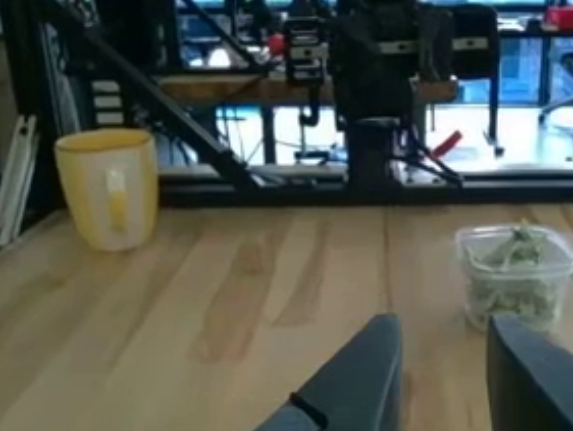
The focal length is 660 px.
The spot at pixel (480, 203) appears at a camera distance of 739 millimetres.
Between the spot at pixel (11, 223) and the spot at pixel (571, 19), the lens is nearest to the spot at pixel (11, 223).
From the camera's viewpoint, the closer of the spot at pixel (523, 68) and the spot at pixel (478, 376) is the spot at pixel (478, 376).
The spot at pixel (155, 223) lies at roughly 742 millimetres from the camera.
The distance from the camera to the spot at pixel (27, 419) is 417 millimetres.
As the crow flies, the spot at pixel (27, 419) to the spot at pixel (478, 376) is 275 millimetres.
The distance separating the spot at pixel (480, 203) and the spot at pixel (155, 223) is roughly 357 millimetres.
